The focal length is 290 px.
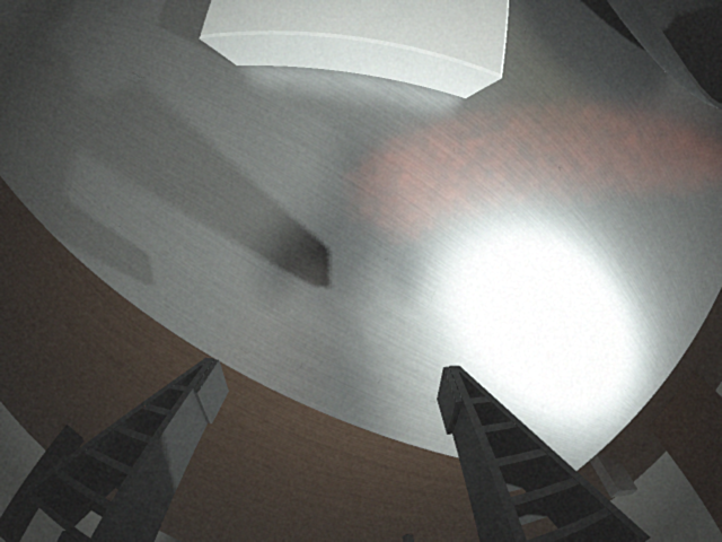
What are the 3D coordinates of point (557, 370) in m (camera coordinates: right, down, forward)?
(0.108, 0.055, 0.129)

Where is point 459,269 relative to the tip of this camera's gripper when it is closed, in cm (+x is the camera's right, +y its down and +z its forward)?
(4.8, -3.5, 2.4)

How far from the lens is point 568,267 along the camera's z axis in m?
0.108

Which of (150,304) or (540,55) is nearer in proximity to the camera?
(540,55)

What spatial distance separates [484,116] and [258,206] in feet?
0.286

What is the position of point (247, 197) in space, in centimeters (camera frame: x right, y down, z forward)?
(-4.1, -2.7, 9.8)

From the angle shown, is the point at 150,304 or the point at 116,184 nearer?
the point at 116,184

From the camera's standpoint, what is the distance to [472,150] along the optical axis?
0.093 metres

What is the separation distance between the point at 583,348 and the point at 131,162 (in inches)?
9.38

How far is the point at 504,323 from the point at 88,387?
187.4 cm

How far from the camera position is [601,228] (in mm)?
102

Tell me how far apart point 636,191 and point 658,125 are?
4.3 cm

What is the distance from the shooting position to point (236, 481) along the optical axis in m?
1.197

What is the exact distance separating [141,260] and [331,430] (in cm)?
109.1

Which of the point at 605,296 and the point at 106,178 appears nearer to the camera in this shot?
the point at 106,178

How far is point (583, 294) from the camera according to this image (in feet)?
0.371

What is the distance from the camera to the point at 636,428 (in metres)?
1.215

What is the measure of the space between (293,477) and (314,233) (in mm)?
1481

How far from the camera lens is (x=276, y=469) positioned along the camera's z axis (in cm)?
112.3

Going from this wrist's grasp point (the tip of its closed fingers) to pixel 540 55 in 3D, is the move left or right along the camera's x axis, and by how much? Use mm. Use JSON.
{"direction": "right", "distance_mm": 80}

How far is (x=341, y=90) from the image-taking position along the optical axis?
0.086 meters

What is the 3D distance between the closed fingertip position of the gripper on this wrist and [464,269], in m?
0.065

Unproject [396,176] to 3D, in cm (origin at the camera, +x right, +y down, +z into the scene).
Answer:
(1.2, -3.2, 9.6)

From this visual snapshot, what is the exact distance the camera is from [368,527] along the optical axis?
4.619ft
